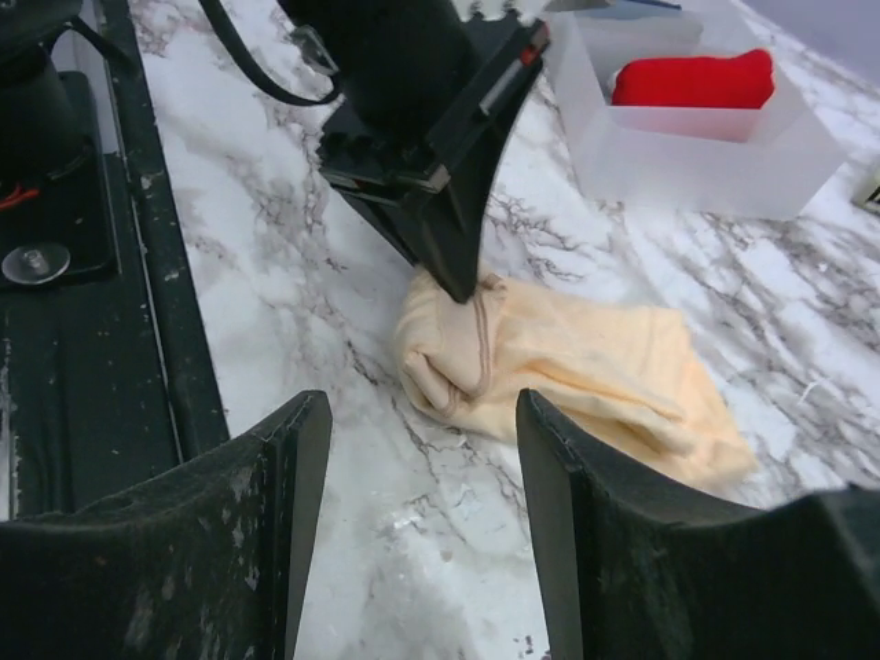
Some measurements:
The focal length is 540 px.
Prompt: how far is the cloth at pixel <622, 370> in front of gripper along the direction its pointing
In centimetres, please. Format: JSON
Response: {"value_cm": 8.0}

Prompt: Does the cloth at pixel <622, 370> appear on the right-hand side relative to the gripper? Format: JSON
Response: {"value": true}

